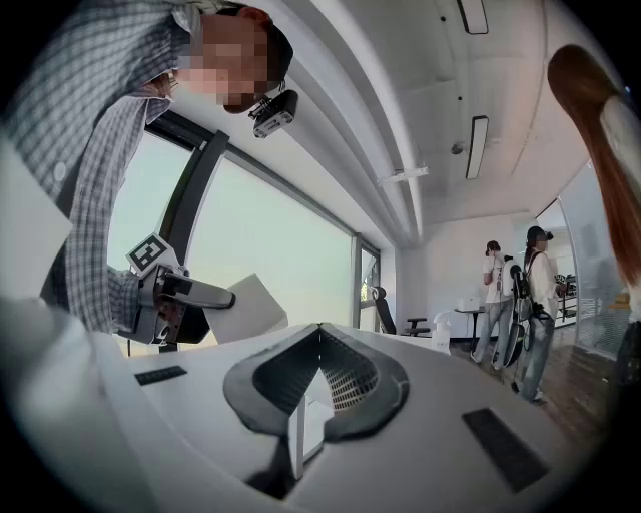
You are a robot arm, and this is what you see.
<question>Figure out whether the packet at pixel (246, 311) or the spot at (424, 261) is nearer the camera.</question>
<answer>The packet at pixel (246, 311).</answer>
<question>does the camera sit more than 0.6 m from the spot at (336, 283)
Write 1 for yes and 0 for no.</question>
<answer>1</answer>
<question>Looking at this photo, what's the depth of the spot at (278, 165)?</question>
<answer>Around 88.9 cm.</answer>
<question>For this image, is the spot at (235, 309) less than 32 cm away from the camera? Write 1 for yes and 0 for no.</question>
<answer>1</answer>
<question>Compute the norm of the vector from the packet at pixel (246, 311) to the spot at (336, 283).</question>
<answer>Around 142.4 cm.</answer>
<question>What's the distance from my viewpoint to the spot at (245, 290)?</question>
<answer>Around 20.6 cm.</answer>
